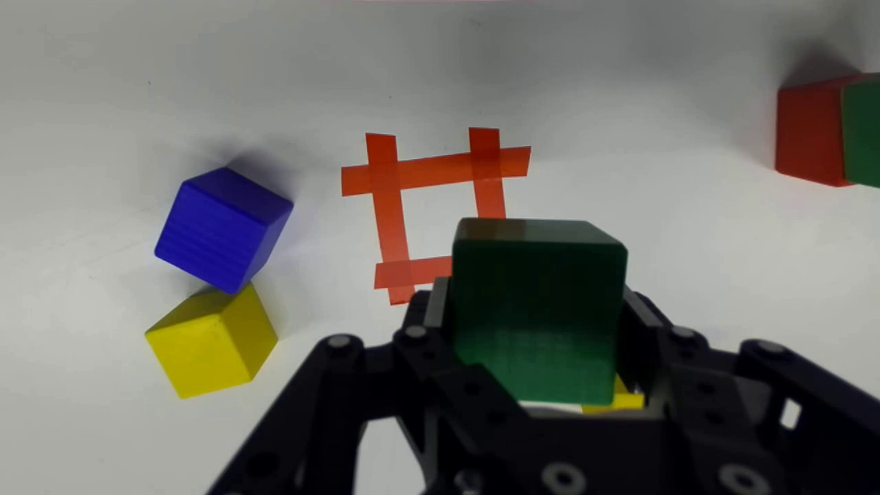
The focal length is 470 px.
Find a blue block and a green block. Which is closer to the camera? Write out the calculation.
Blue block: pixel (219, 230), depth ≈ 25.8 cm
Green block: pixel (542, 322), depth ≈ 14.3 cm
Depths: 14.3 < 25.8
Closer to the camera: green block
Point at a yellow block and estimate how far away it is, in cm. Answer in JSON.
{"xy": [206, 348], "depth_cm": 28.2}
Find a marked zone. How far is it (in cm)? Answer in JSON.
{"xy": [435, 170], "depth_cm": 29.6}
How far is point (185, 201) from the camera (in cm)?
25.4
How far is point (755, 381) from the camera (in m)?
0.113
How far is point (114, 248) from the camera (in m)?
0.317
